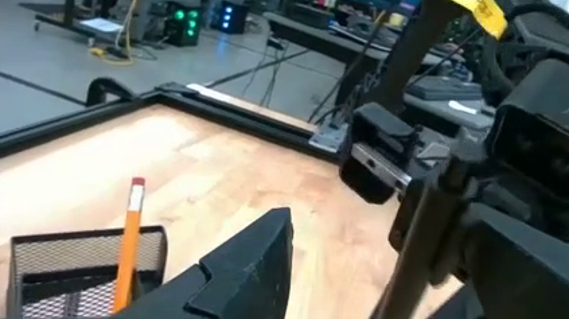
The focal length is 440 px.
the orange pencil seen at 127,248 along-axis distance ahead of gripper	10.3 centimetres
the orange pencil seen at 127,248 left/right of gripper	Left
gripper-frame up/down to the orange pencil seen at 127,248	Down 7.7 centimetres
